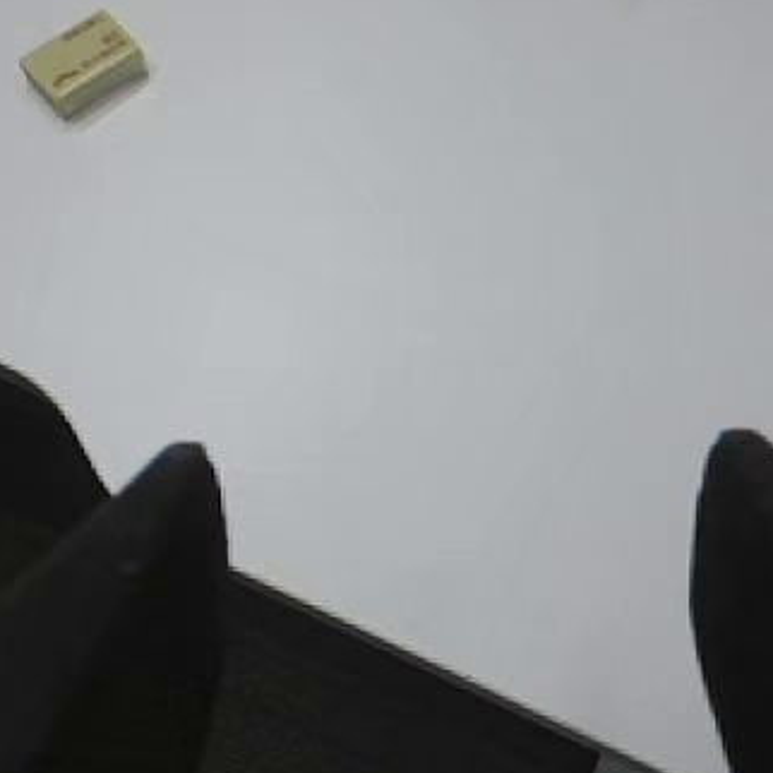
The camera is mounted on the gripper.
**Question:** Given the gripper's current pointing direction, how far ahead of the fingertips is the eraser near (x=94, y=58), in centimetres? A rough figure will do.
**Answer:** 27 cm

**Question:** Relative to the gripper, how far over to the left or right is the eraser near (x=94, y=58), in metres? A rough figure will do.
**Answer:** Left by 0.11 m

